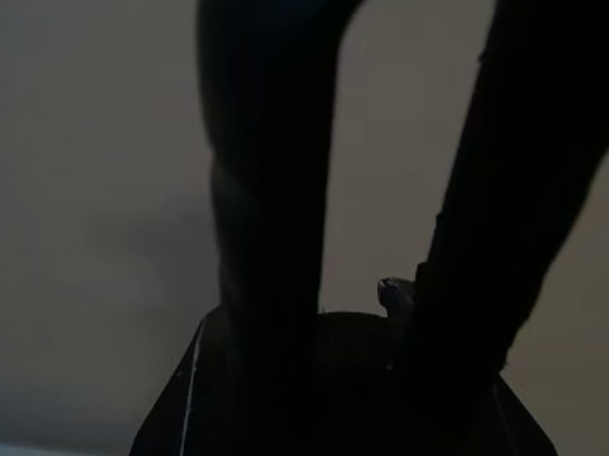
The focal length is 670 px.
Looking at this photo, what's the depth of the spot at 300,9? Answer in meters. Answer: Roughly 0.096 m
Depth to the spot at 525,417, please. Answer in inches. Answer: Roughly 3.1 in
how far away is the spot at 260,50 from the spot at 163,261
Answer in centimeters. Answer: Roughly 30.3 cm
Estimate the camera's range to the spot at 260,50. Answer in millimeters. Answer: Roughly 96 mm
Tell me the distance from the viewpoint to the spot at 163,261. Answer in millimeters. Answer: Roughly 386 mm
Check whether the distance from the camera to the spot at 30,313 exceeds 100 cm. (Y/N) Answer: N
